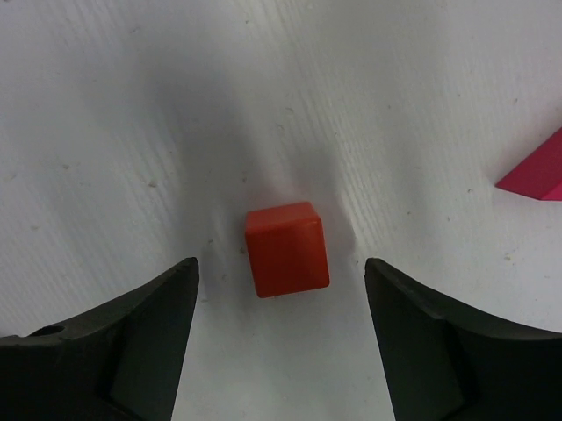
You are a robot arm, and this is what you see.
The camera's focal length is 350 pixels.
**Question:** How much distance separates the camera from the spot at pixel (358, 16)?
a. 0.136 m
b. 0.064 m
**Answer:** a. 0.136 m

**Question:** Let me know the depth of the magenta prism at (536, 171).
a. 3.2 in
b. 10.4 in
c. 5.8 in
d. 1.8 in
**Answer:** c. 5.8 in

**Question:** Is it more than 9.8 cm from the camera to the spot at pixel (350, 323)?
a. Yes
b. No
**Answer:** a. Yes

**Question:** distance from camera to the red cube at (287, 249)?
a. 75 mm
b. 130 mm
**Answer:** b. 130 mm

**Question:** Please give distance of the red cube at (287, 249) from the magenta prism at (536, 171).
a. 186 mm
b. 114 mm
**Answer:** b. 114 mm

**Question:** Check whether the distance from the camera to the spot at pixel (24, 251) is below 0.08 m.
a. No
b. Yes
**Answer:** a. No

